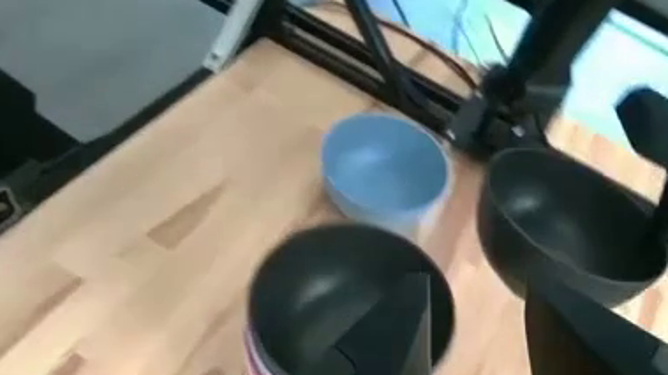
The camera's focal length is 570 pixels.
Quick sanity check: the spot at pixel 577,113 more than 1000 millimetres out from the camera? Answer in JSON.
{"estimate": true}

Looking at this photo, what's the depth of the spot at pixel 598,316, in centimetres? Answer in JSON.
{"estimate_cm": 7.8}

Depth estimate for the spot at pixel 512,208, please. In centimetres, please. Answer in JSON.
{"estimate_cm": 43.2}

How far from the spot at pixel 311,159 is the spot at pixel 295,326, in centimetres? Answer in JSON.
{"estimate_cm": 33.6}

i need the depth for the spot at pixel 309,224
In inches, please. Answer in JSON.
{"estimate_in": 26.2}

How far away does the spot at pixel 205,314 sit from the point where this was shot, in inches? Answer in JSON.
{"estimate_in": 22.8}

